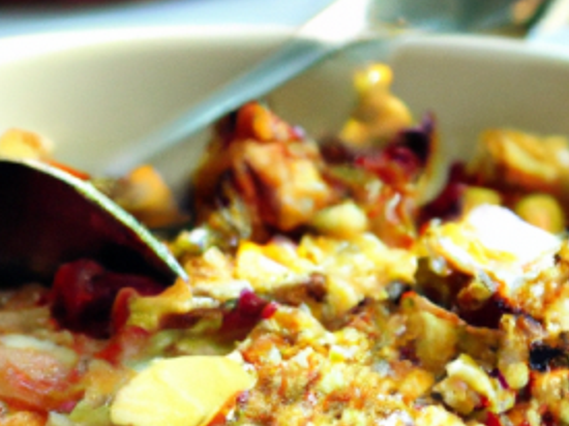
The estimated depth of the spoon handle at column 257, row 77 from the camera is 16.3 inches.
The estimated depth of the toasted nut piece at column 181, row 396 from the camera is 13.6 inches.
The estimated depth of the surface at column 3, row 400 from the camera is 14.3 inches.
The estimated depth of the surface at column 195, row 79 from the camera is 16.6 inches.
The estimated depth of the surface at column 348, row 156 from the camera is 16.2 inches.
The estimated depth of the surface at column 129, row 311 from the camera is 14.6 inches.
